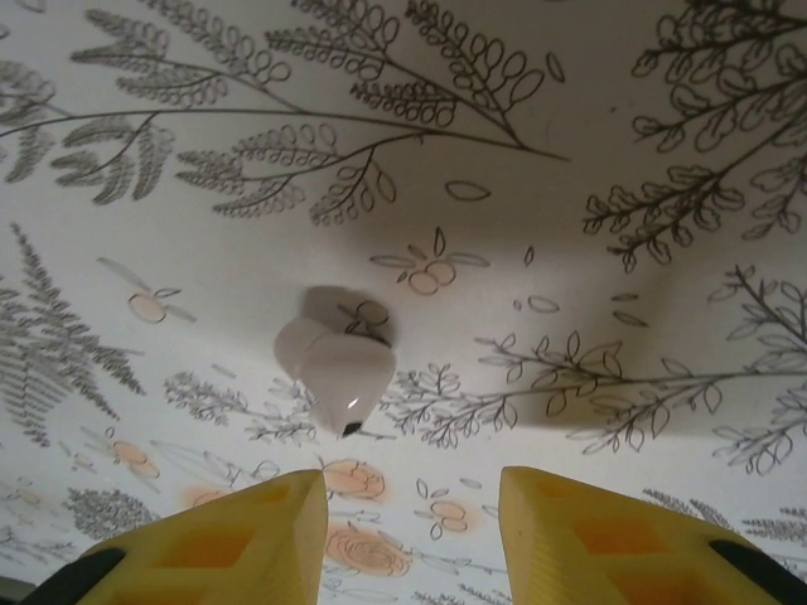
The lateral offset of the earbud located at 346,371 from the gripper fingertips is 1.3 cm to the left.
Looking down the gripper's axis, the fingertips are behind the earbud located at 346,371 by 1.0 cm.
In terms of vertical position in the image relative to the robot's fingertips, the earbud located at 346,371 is further up.
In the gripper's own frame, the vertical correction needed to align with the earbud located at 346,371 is 2.0 cm up.
